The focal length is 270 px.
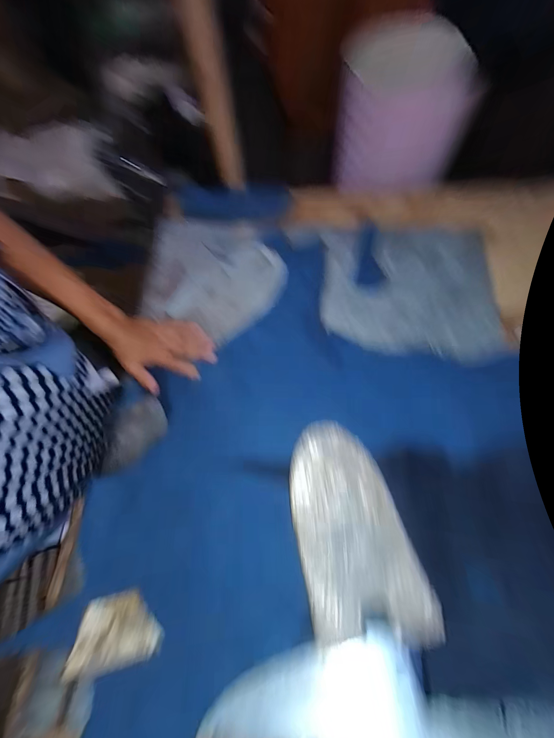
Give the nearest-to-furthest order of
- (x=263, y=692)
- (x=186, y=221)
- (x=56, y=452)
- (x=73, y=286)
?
(x=56, y=452), (x=263, y=692), (x=73, y=286), (x=186, y=221)

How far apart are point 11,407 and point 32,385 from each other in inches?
1.11

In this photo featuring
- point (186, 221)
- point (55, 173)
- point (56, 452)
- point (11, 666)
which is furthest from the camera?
point (55, 173)

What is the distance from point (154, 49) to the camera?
3.354ft

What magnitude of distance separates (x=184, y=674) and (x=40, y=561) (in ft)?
4.206

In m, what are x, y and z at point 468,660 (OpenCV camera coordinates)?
(0.227, 0.346, 0.320)

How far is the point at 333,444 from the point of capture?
0.399 metres

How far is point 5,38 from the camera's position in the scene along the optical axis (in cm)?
103.8

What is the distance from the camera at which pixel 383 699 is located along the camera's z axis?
308mm

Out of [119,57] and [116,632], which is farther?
[119,57]

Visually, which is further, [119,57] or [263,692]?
[119,57]

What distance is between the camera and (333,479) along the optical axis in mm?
385

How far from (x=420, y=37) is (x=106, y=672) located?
4.336ft

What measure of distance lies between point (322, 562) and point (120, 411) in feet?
1.204

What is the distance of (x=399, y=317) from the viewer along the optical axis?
47.7 centimetres

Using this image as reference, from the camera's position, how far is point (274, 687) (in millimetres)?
318

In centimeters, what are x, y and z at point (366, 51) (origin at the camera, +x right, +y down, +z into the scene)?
(23.6, -84.0, 71.3)

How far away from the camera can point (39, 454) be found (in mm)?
261

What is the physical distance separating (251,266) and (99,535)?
1.687 ft

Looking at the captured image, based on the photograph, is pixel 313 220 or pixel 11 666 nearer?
pixel 313 220

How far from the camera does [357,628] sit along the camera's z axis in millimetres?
327

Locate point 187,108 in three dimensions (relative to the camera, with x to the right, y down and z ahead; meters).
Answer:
(-0.363, -1.061, 1.098)

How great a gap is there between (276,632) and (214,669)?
8.1 cm
